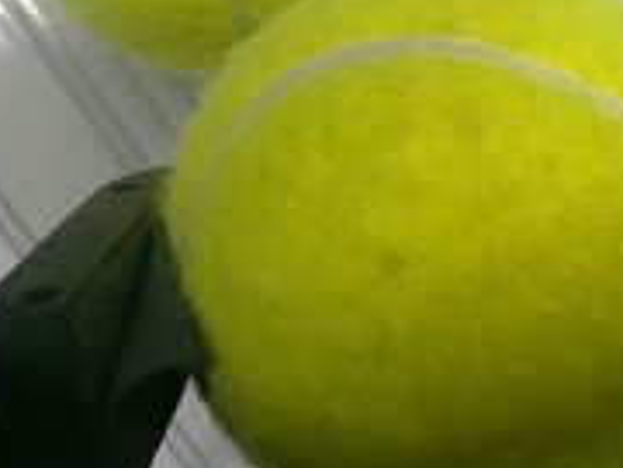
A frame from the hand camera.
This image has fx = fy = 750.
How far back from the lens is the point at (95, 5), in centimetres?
14.6 centimetres.
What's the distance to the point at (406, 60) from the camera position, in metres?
0.072 metres.
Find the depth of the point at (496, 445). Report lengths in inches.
2.7 inches.
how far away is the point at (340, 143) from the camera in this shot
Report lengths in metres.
0.072 metres.
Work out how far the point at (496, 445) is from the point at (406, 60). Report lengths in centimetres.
3.8 centimetres.
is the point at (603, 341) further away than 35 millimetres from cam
Yep.
